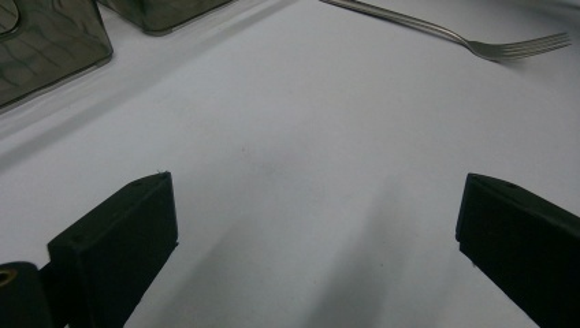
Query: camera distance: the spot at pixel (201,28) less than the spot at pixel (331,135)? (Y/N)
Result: N.
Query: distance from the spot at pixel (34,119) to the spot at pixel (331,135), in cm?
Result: They're about 14.5cm apart.
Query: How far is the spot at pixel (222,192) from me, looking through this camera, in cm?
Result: I'd estimate 13.2cm.
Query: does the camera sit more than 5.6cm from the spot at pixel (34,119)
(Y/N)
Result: Y.
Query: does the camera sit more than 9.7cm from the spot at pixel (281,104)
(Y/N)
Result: Y.
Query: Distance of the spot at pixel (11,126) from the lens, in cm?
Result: The spot at pixel (11,126) sits about 13.5cm away.
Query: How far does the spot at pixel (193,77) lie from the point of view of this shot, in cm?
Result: Close to 17.2cm.
